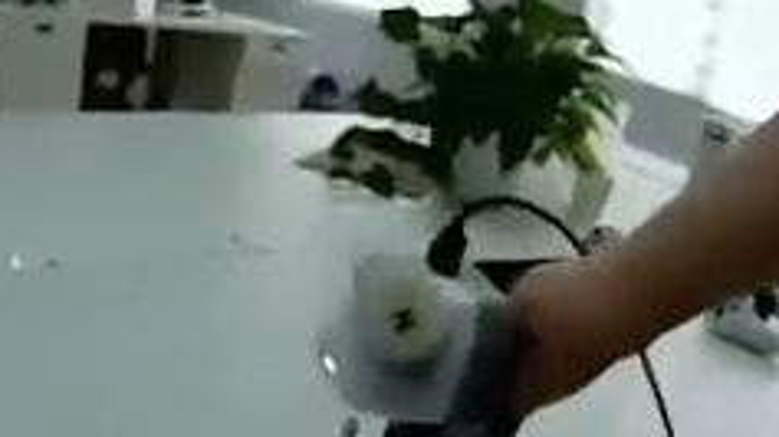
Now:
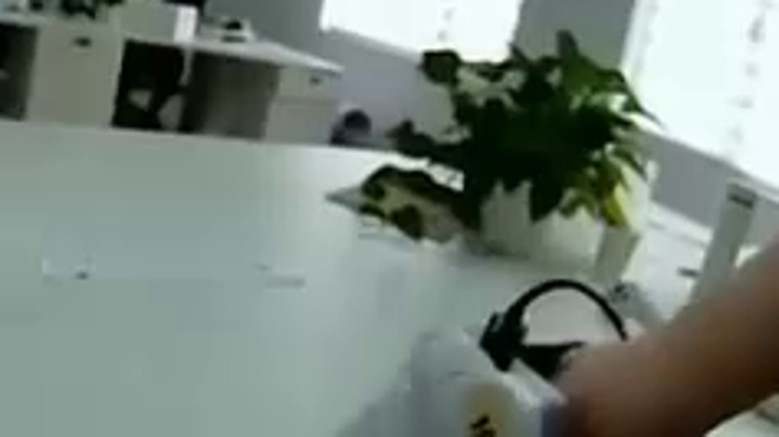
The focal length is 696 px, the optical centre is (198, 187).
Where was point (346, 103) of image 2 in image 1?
[313, 68]
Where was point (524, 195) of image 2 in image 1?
[493, 146]
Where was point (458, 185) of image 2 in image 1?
[426, 141]
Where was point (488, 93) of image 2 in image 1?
[450, 46]
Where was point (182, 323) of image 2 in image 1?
[155, 302]
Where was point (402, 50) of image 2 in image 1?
[362, 11]
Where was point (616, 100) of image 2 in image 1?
[579, 45]
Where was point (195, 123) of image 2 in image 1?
[163, 99]
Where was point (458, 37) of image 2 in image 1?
out of view
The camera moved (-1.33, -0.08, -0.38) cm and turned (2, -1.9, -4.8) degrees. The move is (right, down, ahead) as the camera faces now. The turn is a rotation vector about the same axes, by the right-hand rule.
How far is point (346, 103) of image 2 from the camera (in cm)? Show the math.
Match in image 1: (313, 68)
Lens distortion: small
With the camera's turn undone = (313, 68) rotated by (-2, 1.9, 4.8) degrees = (345, 103)
Shift in x = 345 - 346 = -1 px, too small to triangulate
Depth by eye: about 430.3 cm
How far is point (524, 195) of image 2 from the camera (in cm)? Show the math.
Match in image 1: (493, 146)
Lens distortion: too large to triangulate
Depth by eye: about 96.4 cm
